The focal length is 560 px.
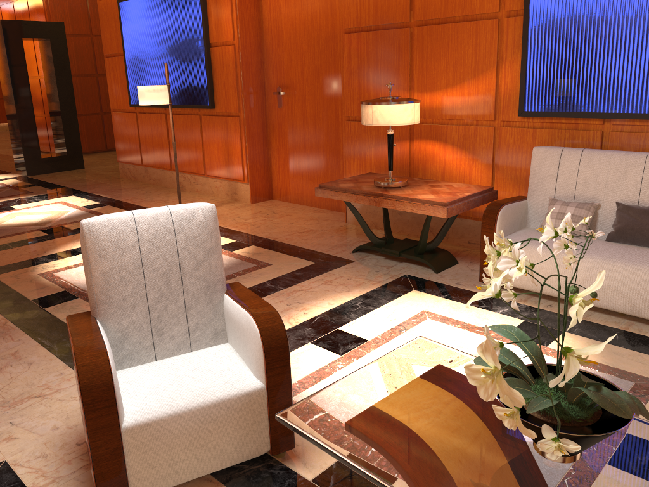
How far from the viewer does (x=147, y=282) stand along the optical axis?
2.25 m

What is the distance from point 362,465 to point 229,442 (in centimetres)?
79

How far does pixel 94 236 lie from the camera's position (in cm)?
217

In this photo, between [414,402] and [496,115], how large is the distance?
3176 mm

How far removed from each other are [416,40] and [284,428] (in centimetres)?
355

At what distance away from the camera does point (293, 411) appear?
1.70 meters

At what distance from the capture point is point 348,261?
4.58 metres

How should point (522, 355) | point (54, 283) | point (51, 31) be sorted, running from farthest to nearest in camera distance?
point (51, 31) → point (54, 283) → point (522, 355)

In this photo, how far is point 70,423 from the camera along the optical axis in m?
2.52

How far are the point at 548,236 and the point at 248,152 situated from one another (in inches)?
214

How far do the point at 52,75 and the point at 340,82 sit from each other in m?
6.18

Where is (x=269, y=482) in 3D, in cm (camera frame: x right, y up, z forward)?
(-21, -98, 211)

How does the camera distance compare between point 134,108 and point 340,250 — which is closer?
point 340,250

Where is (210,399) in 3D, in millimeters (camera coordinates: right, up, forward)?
(-412, -647, 2034)

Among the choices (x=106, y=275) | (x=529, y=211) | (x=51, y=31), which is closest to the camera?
(x=106, y=275)

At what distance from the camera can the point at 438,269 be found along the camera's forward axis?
426cm

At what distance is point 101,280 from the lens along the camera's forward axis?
7.20 feet

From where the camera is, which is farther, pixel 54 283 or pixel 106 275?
pixel 54 283

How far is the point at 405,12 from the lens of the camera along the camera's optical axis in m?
4.72

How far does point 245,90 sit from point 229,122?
438 millimetres

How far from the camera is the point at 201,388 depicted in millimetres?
2070

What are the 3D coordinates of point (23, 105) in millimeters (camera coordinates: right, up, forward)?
(-4947, 1894, 9219)

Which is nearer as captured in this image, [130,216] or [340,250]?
[130,216]
